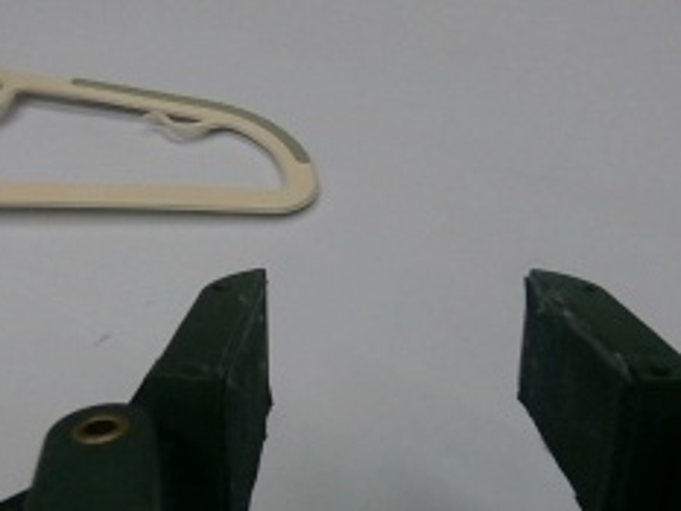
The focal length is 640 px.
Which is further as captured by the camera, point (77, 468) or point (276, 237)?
point (276, 237)

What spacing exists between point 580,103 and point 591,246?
106mm

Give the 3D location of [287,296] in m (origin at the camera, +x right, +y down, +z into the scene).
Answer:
(-0.017, 0.014, 0.212)

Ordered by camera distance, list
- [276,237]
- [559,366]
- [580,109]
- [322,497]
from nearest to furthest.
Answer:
[559,366] → [322,497] → [276,237] → [580,109]

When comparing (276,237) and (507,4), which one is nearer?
(276,237)

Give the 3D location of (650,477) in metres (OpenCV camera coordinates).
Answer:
(0.036, 0.026, 0.072)

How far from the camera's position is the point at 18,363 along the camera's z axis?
188mm

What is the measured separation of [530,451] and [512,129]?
0.164m

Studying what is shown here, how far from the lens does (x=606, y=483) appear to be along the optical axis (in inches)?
2.92

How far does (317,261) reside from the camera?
0.737 feet

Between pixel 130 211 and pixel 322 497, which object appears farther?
pixel 130 211

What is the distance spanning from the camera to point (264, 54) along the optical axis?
33.4 cm

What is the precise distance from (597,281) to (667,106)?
0.141 m

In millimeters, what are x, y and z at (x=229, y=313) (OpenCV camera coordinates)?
(-15, 8, 86)

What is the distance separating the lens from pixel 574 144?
0.284 metres

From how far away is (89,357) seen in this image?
0.625 feet

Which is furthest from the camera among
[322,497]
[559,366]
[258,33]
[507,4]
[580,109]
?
[507,4]

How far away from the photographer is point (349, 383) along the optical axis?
18.8cm

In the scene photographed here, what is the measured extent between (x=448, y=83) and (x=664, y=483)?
0.894 feet

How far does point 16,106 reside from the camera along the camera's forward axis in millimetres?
290

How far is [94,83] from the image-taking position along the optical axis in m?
0.295

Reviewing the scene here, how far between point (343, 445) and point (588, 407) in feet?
0.343

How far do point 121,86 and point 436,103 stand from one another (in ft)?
0.482
